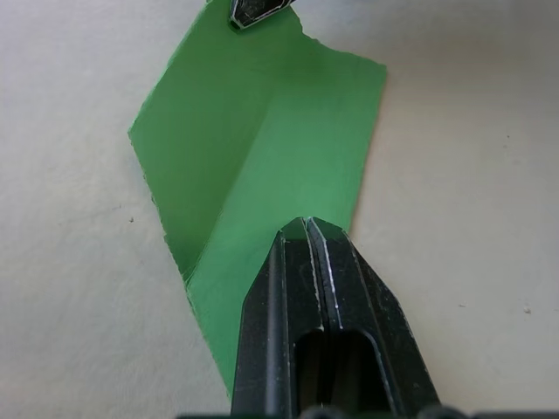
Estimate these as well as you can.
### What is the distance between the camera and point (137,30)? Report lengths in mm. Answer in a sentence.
In camera coordinates, point (137,30) has a depth of 140 millimetres.

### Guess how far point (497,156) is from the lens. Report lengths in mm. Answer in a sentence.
Seen from the camera, point (497,156) lies at a depth of 115 millimetres.

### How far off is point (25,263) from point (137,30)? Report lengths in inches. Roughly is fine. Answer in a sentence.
The Euclidean distance from point (137,30) to point (25,263) measures 4 inches.

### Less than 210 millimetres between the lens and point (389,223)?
Yes.

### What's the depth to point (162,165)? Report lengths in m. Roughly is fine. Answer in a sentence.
The estimated depth of point (162,165) from the camera is 0.10 metres.

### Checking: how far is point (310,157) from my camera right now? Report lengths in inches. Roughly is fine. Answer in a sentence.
Looking through the camera, point (310,157) is about 4 inches away.

